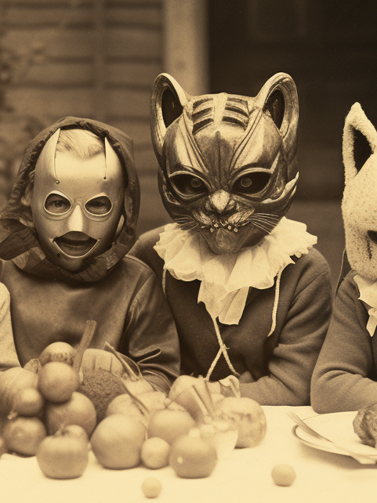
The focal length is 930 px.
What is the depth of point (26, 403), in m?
2.051
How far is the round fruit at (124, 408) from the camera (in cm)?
207.6
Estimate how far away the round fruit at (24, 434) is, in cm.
206.6
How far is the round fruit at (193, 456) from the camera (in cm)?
193.9
